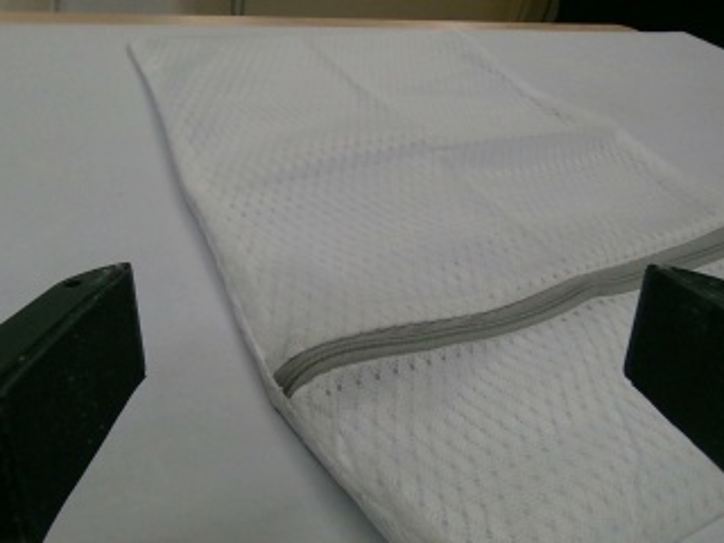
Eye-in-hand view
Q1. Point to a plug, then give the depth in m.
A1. No plug in view, so I can't say.

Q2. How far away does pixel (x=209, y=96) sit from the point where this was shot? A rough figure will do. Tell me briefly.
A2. Maybe 0.31 meters.

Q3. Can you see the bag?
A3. yes

